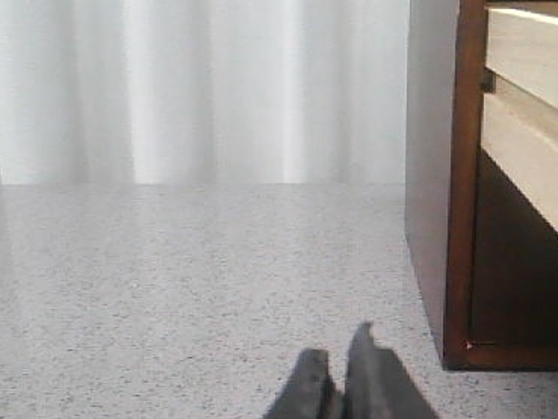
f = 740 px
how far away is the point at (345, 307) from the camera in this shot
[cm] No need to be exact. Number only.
46
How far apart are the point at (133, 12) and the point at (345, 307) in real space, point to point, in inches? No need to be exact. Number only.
17
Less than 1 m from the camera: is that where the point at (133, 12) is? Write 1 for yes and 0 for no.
1
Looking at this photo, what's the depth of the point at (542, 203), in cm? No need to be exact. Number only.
24
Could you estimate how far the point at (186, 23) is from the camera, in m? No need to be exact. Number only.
0.76
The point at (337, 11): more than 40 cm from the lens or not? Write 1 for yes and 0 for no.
1
